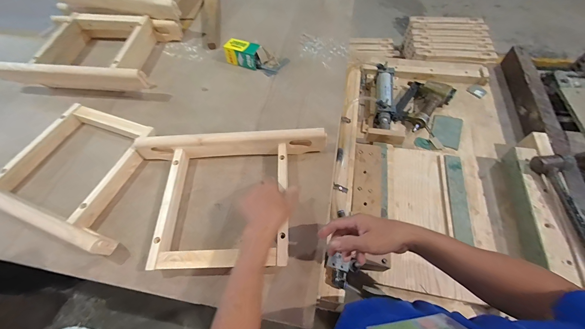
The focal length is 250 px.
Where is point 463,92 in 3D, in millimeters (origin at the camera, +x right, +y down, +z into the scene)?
(651, -275, 946)

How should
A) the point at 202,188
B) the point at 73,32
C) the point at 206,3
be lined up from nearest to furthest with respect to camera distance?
the point at 202,188, the point at 73,32, the point at 206,3

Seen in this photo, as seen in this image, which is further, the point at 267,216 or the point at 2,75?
the point at 2,75

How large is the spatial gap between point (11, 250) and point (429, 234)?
0.89 meters

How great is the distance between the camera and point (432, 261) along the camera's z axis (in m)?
0.43

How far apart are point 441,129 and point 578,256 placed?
0.47 meters

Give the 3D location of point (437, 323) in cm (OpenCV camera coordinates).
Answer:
(17.4, 19.1, 29.7)

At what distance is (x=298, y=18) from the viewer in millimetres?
1020

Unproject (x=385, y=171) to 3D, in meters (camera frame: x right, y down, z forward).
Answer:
(0.289, 0.020, 0.773)

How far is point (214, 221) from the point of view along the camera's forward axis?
0.59 metres

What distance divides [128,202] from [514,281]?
80.8 centimetres

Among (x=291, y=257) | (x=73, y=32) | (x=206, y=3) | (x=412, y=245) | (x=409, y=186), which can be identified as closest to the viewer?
(x=412, y=245)

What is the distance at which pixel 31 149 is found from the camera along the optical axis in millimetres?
683

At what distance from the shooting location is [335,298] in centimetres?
57.5

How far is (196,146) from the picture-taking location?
2.104 feet

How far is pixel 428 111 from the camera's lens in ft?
2.88

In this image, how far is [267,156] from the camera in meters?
0.66

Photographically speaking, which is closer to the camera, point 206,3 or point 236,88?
point 236,88

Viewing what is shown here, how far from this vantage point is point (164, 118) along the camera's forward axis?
764 millimetres

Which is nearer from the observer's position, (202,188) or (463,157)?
(202,188)

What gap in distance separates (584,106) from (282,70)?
3.061 ft

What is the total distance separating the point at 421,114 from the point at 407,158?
0.18 m

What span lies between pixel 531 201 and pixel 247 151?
0.78 m
